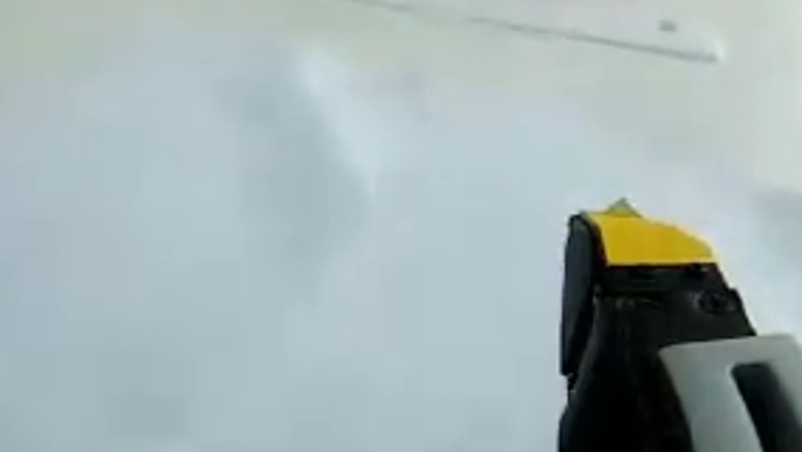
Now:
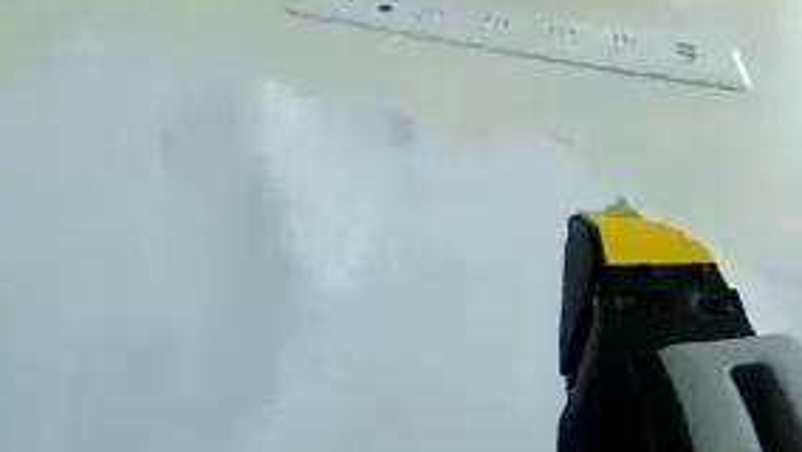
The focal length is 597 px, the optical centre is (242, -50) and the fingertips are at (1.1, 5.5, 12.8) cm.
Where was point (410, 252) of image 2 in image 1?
[421, 216]
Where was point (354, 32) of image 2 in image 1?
[374, 18]
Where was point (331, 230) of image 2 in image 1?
[346, 197]
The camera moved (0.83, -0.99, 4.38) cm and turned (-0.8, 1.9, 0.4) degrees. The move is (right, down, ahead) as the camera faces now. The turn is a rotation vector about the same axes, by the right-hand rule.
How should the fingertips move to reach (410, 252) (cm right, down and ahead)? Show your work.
Match in image 1: (421, 216)
Lens distortion: too large to triangulate
Estimated depth ~ 18.2 cm
Right of the camera ~ 5.9 cm
Down from the camera ~ 10.5 cm
Offset = (right, down, depth) - fingertips = (5.9, 10.5, 18.2) - (1.1, 5.5, 12.8) = (4.8, 5.0, 5.4) cm
Would closing now pinch that exact spot? no
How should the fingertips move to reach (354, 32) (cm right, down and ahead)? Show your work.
Match in image 1: (374, 18)
Lens distortion: small
Without the rotation = (374, 18) rotated by (0.8, -1.9, -0.4) degrees = (354, 8)
Disparity in y = 8 - 32 = -24 px
Pixels from centre = 8 - (-50) = 58 px
Depth = (focal length * move down - pixels from centre * move ahead) / disparity = (597 * (-0.99) - 58 * 4.38) / (-24) = (-591.03 - 254.04) / (-24) = -845.07 / (-24) = 35.2 cm
Right of the camera = (x - centre x) * depth / focal length = (354 - 242) * 35.2 / 597 = 6.6 cm
Down from the camera = (y - centre y) * depth / focal length = (32 - (-50)) * 35.2 / 597 = 4.8 cm
Offset = (right, down, depth) - fingertips = (6.6, 4.8, 35.2) - (1.1, 5.5, 12.8) = (5.5, -0.7, 22.4) cm
Would closing now pinch that exact spot? no
